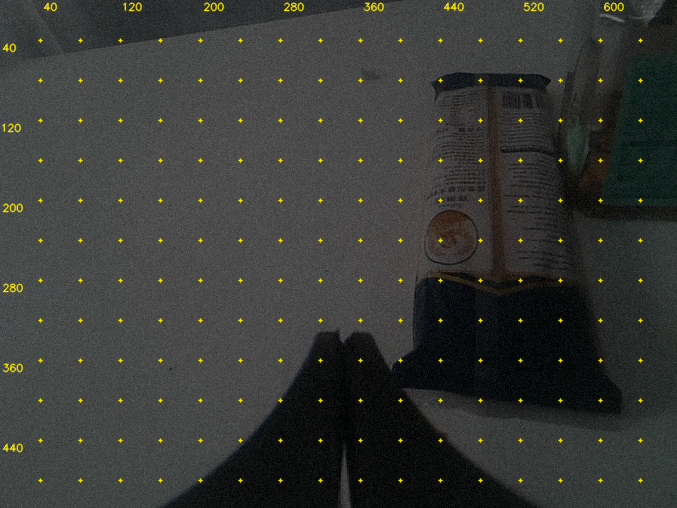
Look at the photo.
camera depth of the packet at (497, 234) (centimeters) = 28.2
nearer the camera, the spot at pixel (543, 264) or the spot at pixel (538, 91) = spot at pixel (543, 264)
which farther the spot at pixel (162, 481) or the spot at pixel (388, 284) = spot at pixel (388, 284)
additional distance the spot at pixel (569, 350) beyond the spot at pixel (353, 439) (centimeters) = 15.2
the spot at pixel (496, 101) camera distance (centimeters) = 38.2
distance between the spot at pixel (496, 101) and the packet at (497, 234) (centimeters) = 14.2
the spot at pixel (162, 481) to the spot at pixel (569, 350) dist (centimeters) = 19.3
